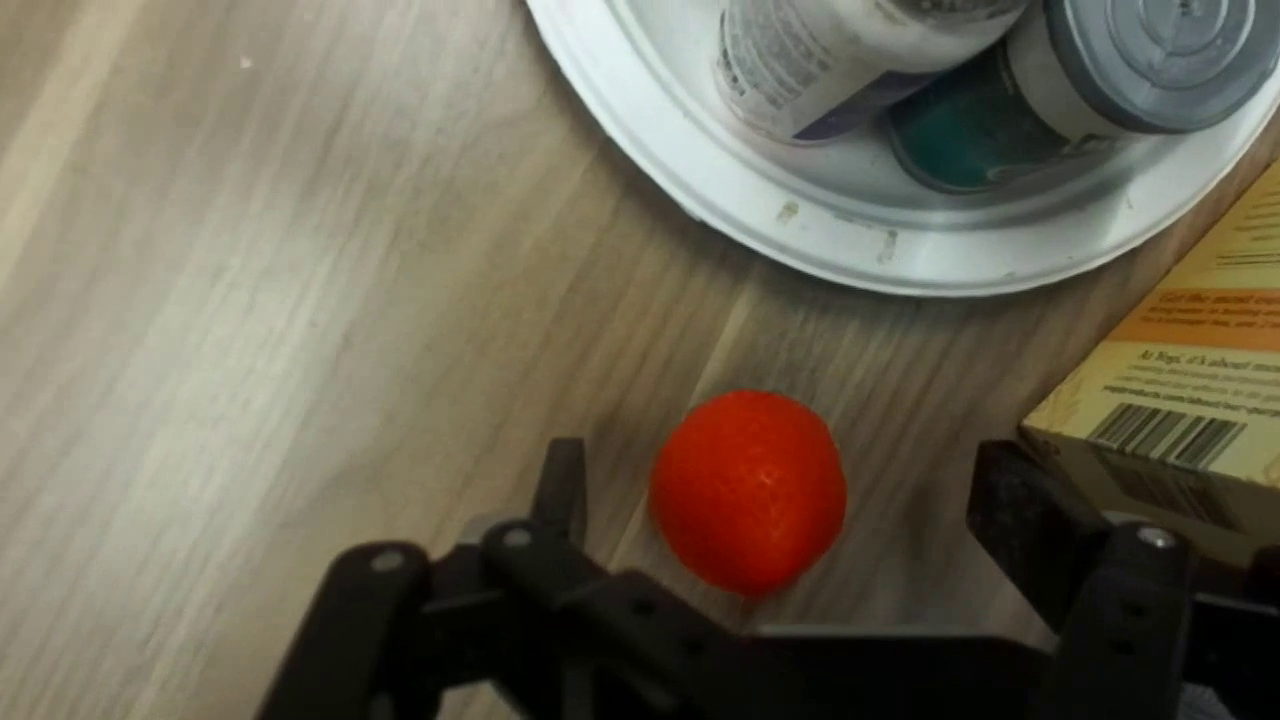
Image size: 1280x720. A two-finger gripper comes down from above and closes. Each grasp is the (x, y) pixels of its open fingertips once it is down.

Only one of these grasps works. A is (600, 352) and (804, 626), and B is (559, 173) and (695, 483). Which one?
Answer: A

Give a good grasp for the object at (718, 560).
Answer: [[641, 587], [815, 363]]

